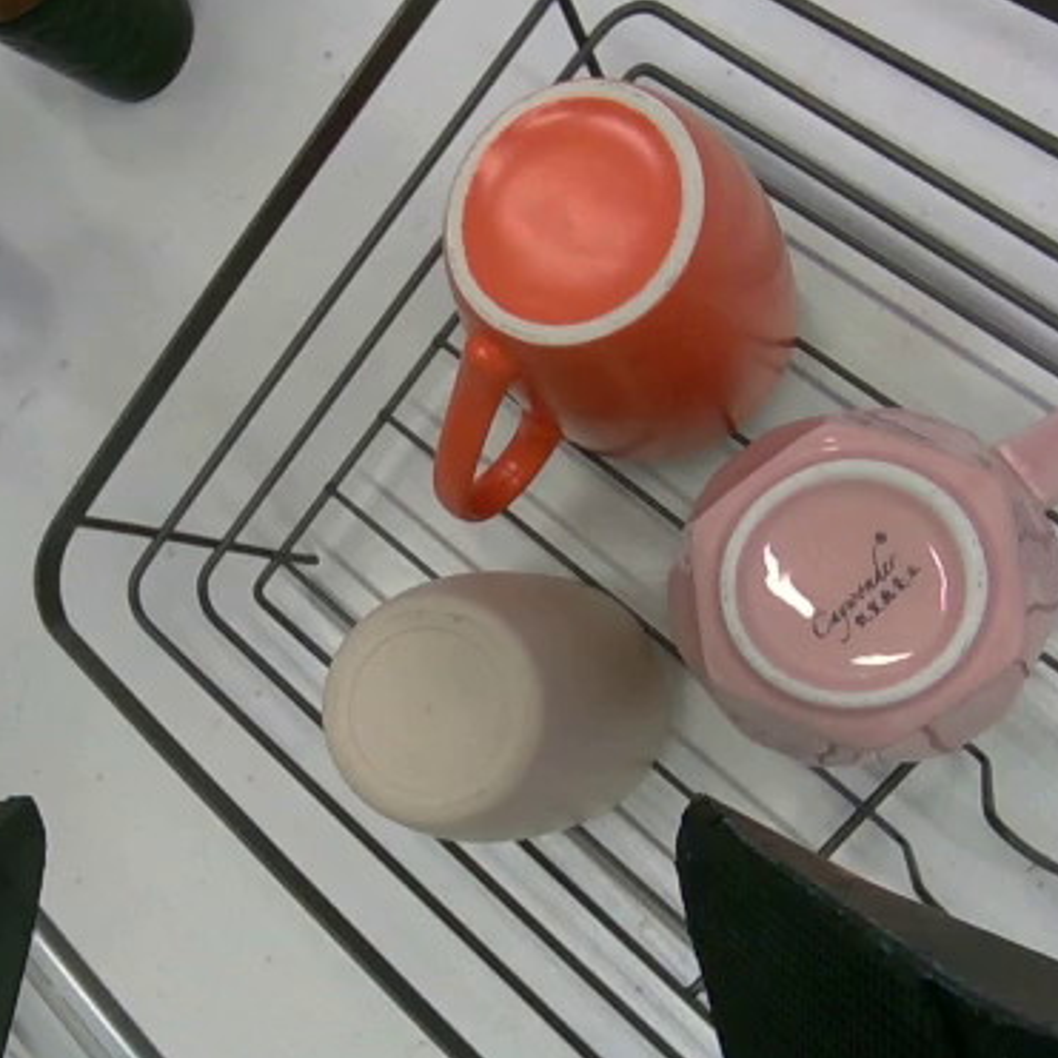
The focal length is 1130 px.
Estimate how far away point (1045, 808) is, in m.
0.316
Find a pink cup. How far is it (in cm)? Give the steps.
Location: (868, 574)
Edge pixels: (906, 411), (956, 747)
Span in pixels = sqrt((956 - 906)^2 + (747 - 411)^2) = 340 px
Actual span ≈ 6.8 cm
Distance from the camera = focal length * actual span / span in pixels = 1130 * 6.8 / 340 = 22.6 cm
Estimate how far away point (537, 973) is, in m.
0.375
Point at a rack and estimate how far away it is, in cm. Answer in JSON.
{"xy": [971, 298], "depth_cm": 32.5}
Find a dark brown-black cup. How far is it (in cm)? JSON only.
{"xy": [95, 12], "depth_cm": 37.8}
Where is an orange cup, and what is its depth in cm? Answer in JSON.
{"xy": [620, 278], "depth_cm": 23.7}
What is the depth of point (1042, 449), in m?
0.226
